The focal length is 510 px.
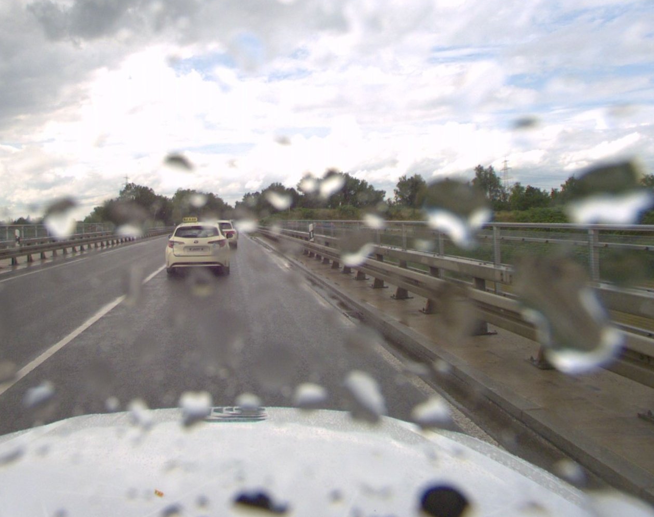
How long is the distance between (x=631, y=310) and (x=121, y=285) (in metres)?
9.88

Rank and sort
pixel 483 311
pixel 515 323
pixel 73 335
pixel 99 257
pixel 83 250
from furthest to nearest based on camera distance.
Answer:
pixel 83 250 > pixel 99 257 > pixel 73 335 > pixel 483 311 > pixel 515 323

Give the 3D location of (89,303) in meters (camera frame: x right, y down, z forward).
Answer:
(-4.34, 0.85, 8.66)

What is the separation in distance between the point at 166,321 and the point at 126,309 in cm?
139

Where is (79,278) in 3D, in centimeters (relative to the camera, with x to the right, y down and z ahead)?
(-662, 57, 1257)

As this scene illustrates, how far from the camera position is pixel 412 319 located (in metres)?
7.40

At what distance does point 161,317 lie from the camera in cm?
745

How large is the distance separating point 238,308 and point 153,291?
8.58 feet

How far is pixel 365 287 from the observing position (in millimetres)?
10585

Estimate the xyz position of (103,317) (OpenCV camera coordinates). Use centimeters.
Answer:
(-352, 94, 750)

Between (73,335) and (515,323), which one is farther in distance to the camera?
(73,335)

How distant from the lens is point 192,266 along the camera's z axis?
12.7 meters

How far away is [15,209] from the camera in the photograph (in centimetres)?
1496

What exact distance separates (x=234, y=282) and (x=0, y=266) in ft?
26.8

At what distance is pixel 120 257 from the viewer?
19.5 m

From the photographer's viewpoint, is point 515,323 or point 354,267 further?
point 354,267

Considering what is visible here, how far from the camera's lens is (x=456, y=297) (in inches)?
258

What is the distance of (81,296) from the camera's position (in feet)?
30.8

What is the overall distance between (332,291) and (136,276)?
560 cm

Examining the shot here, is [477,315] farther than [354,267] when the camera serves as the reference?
No

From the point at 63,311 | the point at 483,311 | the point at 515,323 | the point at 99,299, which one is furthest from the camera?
the point at 99,299

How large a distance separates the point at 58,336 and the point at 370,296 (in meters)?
5.36

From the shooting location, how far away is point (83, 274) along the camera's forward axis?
43.6 ft
